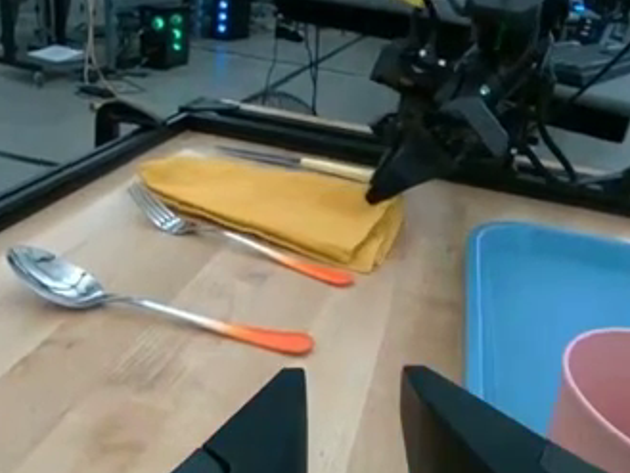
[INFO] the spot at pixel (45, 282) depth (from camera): 15.0in
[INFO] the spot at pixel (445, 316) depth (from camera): 17.4in
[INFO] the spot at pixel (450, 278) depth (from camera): 19.5in
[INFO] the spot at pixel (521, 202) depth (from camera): 26.9in
